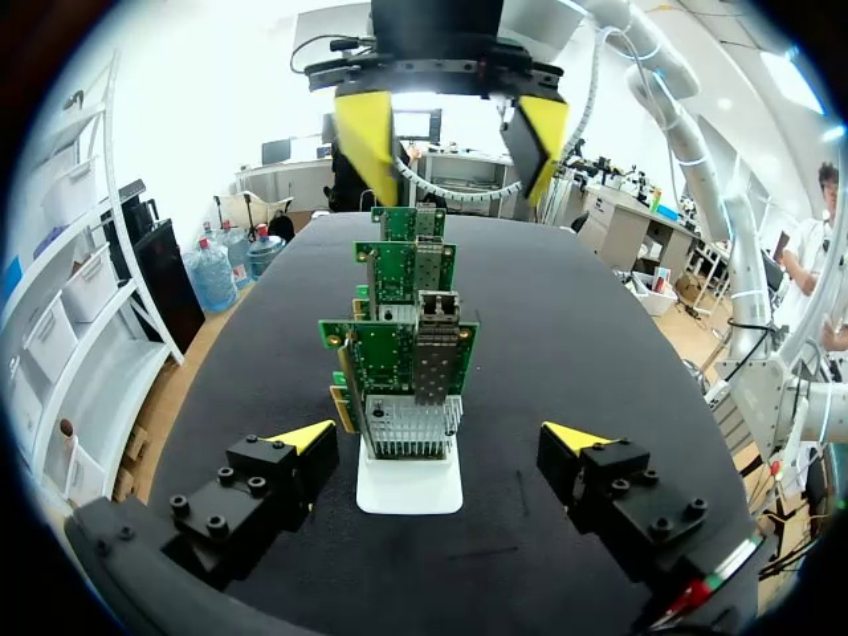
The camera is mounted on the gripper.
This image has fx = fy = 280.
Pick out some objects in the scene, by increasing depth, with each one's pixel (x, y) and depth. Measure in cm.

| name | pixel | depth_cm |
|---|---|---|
| green circuit board | [382, 354] | 12.0 |
| green circuit board | [400, 269] | 17.9 |
| white plastic stand | [383, 486] | 18.4 |
| green circuit board | [396, 223] | 23.0 |
| beige chair | [245, 210] | 150.7 |
| white desk | [616, 225] | 156.8 |
| white storage bin | [656, 305] | 169.9 |
| computer monitor | [277, 151] | 193.4 |
| computer monitor | [410, 125] | 220.2 |
| white desk | [305, 182] | 263.5 |

